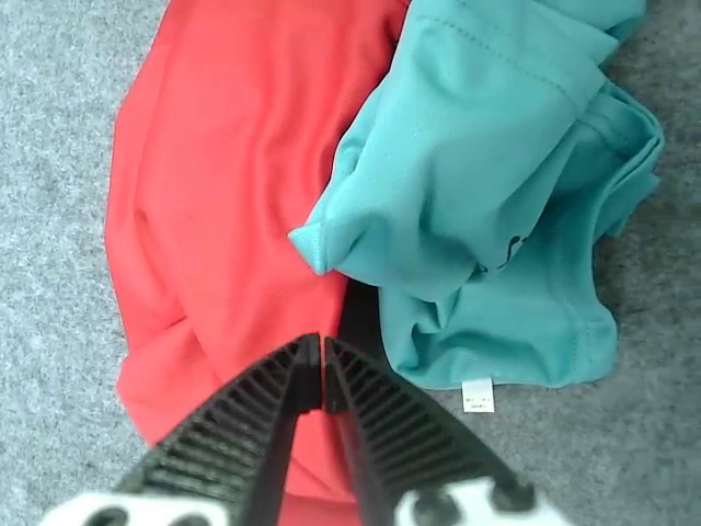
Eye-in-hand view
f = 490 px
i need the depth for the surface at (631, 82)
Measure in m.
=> About 0.222 m from the camera.
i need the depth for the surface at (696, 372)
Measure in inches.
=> Close to 8.8 in.
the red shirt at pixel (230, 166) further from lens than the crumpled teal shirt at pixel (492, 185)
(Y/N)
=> Y
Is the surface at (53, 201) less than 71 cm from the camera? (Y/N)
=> Y
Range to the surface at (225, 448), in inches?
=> About 3.6 in from the camera.
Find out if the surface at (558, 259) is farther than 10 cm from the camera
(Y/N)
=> Y
